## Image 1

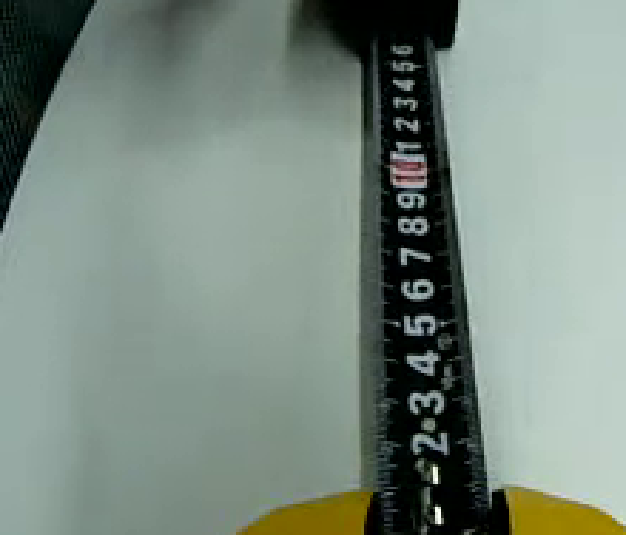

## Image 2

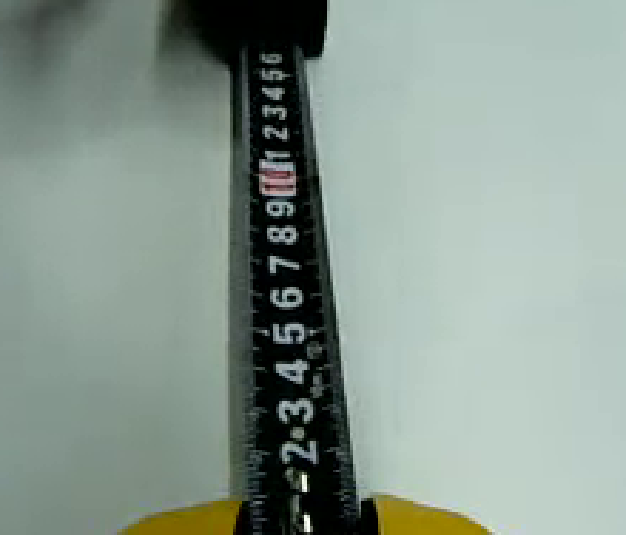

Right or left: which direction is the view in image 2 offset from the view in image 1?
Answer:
right
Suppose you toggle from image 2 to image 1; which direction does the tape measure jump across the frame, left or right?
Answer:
right
